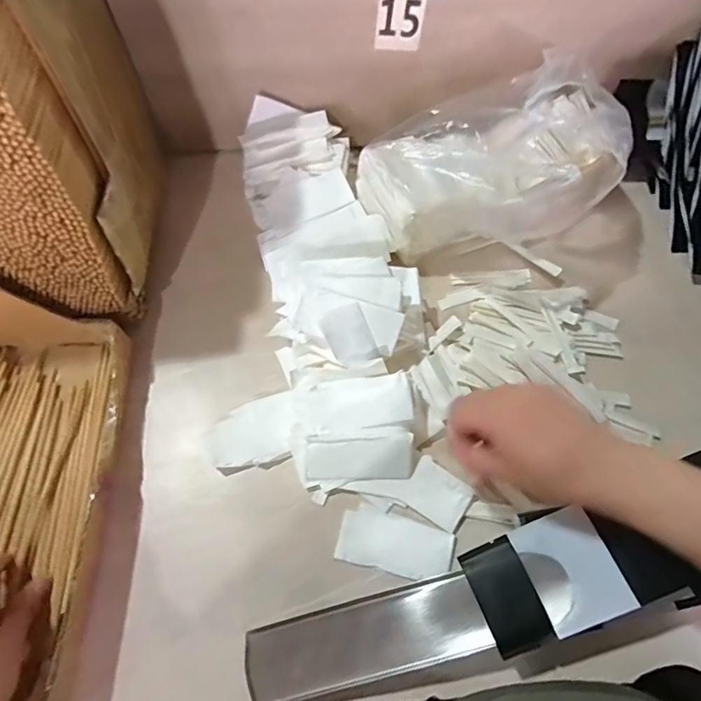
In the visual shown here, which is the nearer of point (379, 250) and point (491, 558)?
point (491, 558)

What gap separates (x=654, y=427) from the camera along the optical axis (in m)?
0.447

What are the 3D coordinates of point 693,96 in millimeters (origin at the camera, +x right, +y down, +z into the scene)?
(379, -281, 512)

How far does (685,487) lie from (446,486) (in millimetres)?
188

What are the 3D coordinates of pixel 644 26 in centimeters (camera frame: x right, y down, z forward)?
(32.6, -35.9, 51.3)

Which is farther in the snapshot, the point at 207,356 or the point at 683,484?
the point at 207,356

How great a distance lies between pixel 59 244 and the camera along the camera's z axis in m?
0.399

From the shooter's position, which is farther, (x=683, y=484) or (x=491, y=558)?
(x=491, y=558)

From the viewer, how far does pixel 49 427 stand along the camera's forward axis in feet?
1.444

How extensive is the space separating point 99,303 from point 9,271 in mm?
76

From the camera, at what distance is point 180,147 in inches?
23.63

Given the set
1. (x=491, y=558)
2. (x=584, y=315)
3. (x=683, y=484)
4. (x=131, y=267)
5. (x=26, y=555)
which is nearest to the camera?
(x=683, y=484)

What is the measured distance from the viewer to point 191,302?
20.58 inches

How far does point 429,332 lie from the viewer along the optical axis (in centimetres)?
49.4

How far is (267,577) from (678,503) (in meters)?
0.311

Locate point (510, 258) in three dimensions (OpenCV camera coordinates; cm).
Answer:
(19.0, -10.9, 54.9)

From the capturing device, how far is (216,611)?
385 millimetres

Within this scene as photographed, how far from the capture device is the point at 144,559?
0.400 metres

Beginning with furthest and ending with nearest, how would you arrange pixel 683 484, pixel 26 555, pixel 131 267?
pixel 131 267, pixel 26 555, pixel 683 484

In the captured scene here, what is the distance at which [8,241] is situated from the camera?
0.390m

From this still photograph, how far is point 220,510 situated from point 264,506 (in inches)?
1.57

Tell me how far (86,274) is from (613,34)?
616 millimetres

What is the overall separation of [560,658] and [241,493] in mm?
297
